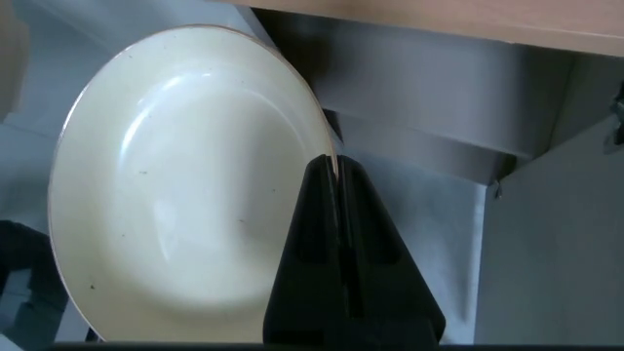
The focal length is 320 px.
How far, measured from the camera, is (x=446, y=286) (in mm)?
835

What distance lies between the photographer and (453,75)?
21.67 inches

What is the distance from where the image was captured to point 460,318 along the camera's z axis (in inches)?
32.03

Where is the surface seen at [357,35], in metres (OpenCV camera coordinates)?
(0.089, -0.272, 0.616)

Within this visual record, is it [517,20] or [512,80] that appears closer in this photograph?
[517,20]

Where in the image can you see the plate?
(185, 195)

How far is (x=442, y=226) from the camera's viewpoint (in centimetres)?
85.2

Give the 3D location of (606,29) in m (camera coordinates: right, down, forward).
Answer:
(0.171, -0.085, 0.185)

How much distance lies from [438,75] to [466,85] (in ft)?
0.164

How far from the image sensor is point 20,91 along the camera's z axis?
0.522 meters

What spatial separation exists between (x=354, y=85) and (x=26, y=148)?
59.6 centimetres

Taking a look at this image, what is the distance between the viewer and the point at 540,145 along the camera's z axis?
0.490 m

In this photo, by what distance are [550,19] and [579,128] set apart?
26.0 centimetres

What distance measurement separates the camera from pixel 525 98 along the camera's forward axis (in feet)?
1.662

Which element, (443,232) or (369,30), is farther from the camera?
(443,232)

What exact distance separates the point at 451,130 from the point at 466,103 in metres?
0.050

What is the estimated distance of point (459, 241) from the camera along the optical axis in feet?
2.739

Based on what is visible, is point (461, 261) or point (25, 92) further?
point (461, 261)
